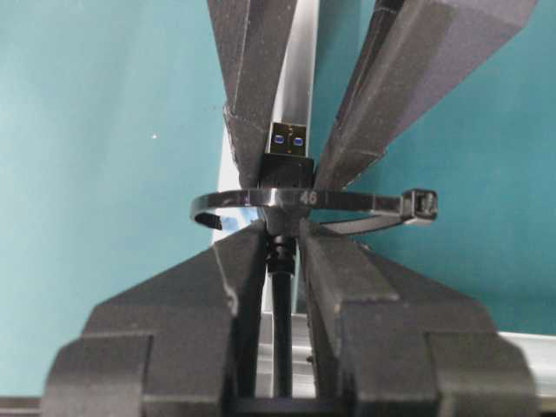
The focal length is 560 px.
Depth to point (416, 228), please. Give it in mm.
Approximately 221 millimeters.
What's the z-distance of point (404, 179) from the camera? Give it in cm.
The depth is 22.6 centimeters.
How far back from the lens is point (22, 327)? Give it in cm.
It's roughly 20.2 centimeters from the lens.
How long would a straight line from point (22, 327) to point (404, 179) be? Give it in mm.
Roughly 154 millimeters in a straight line.
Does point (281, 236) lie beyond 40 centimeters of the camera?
no
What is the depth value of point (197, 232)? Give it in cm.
21.5 centimeters from the camera.
